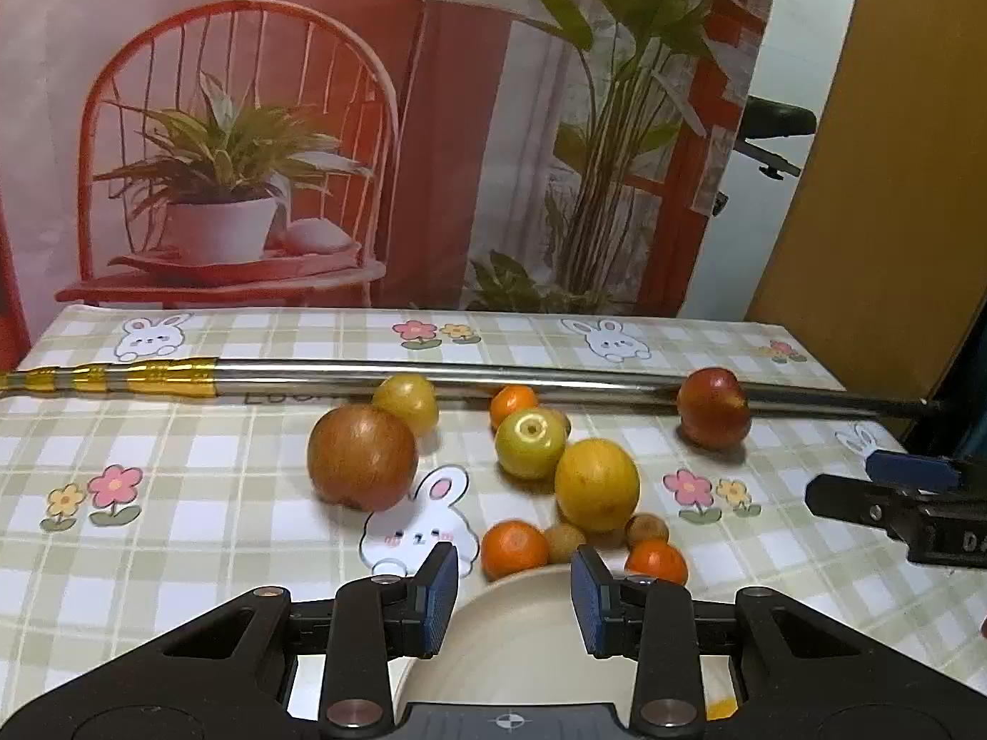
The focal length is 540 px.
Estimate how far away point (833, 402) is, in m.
0.504
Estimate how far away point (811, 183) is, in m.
0.580
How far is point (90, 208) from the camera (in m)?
0.456
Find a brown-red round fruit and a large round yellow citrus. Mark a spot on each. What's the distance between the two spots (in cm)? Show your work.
Brown-red round fruit: pixel (361, 450), depth ≈ 28.6 cm
Large round yellow citrus: pixel (594, 479), depth ≈ 30.8 cm
Gap in the image plane ≈ 13.2 cm
Depth gap = 30.8 − 28.6 = 2.2 cm
Distance = √(gap in the image plane² + depth gap²) = √(13.2² + 2.2²) = 13.4 cm
